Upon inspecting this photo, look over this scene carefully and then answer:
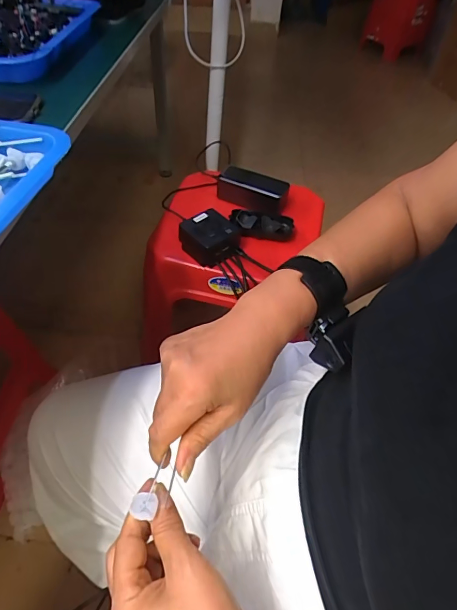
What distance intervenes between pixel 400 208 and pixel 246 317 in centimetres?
18.4

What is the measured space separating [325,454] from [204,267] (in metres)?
0.385

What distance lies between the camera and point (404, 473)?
8.52 inches

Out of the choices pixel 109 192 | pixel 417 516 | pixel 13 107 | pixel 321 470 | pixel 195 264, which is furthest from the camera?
pixel 109 192

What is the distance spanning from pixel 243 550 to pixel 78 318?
0.898m

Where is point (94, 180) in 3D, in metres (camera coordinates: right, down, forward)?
(-0.474, -0.441, 1.344)

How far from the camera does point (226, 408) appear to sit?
0.984 feet

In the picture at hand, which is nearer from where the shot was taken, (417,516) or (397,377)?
(417,516)

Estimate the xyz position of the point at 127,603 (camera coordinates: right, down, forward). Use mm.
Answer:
(-59, 173, 239)

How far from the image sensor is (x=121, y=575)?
0.250 m

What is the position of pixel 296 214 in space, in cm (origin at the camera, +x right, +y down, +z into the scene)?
(12.3, -16.7, 71.5)

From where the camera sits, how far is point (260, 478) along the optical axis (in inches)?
13.72

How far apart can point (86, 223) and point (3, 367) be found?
67.7 centimetres

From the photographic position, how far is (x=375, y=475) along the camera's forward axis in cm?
22.8

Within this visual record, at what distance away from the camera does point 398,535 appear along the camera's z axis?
0.203 metres

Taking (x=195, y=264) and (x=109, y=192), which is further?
(x=109, y=192)

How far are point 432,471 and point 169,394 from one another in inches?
6.71

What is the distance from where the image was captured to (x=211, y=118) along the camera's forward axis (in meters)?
0.971

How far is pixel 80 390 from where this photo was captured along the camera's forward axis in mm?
502

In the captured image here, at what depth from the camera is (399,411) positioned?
0.234 m

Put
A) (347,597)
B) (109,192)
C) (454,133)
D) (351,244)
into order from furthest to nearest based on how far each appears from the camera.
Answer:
(454,133) > (109,192) > (351,244) > (347,597)

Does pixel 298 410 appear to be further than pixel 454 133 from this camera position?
No

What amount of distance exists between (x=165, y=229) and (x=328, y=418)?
0.438 metres
